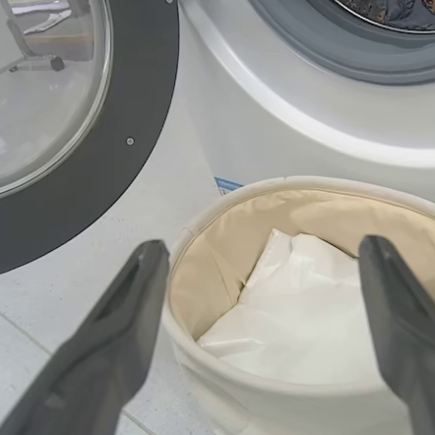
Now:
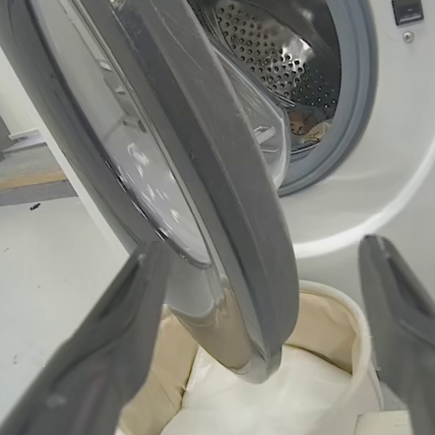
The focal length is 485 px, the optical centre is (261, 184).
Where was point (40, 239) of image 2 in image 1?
hidden
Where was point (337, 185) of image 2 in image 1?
out of view
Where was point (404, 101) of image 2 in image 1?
out of view
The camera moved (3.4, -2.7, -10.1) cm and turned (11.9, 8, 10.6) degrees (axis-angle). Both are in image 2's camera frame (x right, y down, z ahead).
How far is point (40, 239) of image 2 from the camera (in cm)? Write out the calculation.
Same point in image 1: hidden, so can't triangulate
Depth ≈ 158.5 cm
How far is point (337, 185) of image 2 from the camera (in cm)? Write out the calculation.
Same point in image 1: out of view, so can't triangulate
Depth ≈ 52.5 cm
